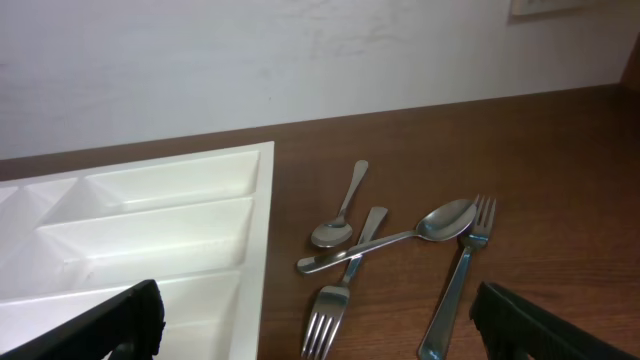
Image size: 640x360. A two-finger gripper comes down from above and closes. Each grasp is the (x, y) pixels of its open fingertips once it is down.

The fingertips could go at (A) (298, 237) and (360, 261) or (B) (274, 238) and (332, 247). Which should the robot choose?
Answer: A

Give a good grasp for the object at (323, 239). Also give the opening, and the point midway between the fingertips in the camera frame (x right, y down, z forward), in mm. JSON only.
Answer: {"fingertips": [[306, 230], [367, 249]], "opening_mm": 71, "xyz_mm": [19, 63, 336]}

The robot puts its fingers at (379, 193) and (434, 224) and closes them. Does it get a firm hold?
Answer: No

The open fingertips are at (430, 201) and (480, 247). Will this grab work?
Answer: Yes

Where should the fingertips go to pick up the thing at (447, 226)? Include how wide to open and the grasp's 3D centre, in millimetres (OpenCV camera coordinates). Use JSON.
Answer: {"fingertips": [[424, 210], [471, 242]], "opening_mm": 62, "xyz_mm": [134, 48, 335]}

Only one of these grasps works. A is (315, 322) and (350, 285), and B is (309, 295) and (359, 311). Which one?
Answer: B

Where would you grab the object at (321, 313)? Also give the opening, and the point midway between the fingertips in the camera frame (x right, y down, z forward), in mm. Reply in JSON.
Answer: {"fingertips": [[304, 304], [358, 318]], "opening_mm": 48, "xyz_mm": [11, 111, 272]}

